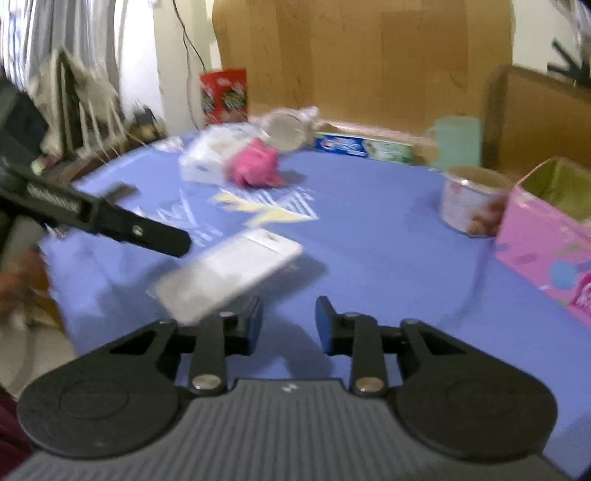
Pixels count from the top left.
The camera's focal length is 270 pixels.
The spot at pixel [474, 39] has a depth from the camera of 306 millimeters.
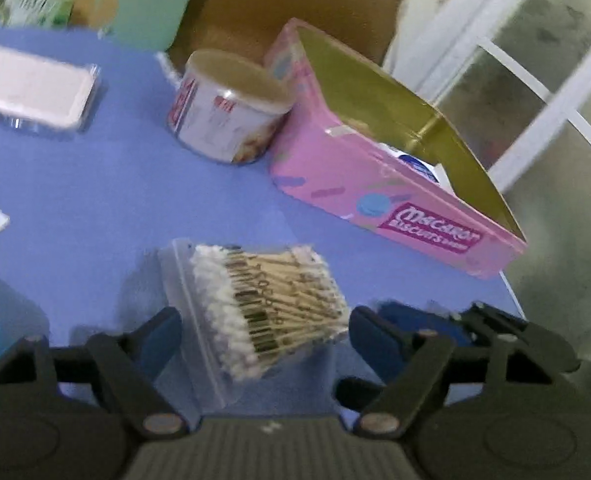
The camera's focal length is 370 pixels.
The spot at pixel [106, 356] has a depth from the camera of 79 millimeters.
